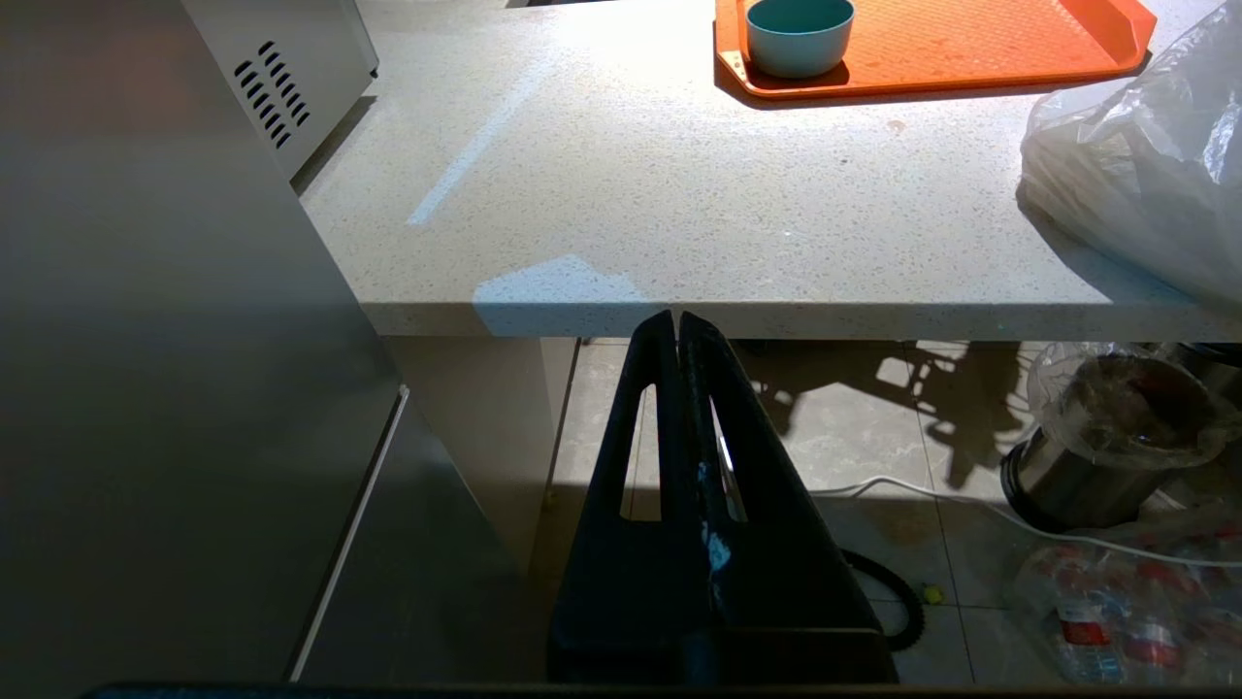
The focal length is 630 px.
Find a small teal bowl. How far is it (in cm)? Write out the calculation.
Location: (778, 47)
Endpoints: (748, 39), (848, 39)
Apparent size = 848 - 748 = 100 px
Real size ≈ 9.9 cm
Depth = focal length * real size / apparent size = 630 * 9.9 / 100 = 62.4 cm
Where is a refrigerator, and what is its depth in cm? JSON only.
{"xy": [247, 537], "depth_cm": 31.5}
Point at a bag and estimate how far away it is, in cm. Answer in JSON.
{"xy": [1131, 149], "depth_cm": 39.0}
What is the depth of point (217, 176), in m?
0.30
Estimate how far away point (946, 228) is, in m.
0.49
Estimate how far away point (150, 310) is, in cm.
25.9
